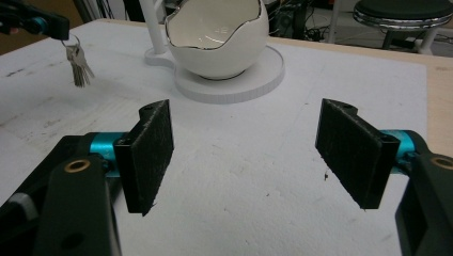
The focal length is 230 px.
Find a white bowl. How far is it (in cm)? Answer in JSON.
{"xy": [217, 29], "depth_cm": 34.6}
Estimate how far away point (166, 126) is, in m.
0.104
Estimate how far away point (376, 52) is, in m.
0.401
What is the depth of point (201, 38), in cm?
34.4
